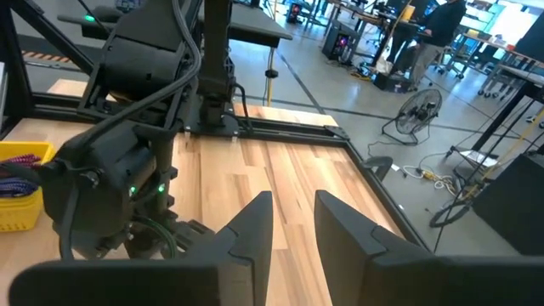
Question: How far across, left or right, is the yellow basket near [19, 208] from the jaws in cm? Number only. Count right as positive.
Answer: -31.0

Question: In the wrist camera, up or down from the end effector centerline, how far is the yellow basket in cm? Number only. Count down as positive.
Answer: 12.0

Question: How far should the end effector advance along its axis to be level with the yellow basket in cm? Number only.
Answer: 18.7

